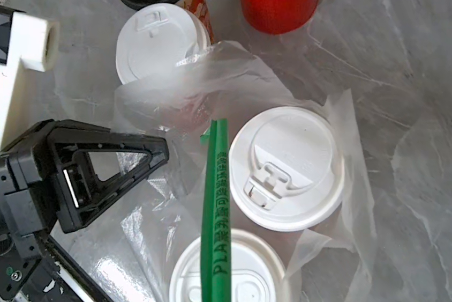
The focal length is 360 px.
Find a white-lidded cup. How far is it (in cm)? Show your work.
Pixel: (285, 153)
Opposite edges: (283, 107), (290, 230)
Apparent span = √((290 - 283)² + (230 - 107)²) = 123 px
True span ≈ 8.7 cm
Distance from the camera = focal length × true span / apparent span = 360 × 8.7 / 123 = 25.5 cm
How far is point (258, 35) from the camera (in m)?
0.500
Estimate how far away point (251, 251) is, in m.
0.261
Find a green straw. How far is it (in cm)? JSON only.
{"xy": [217, 164], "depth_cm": 13.7}
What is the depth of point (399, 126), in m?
0.429
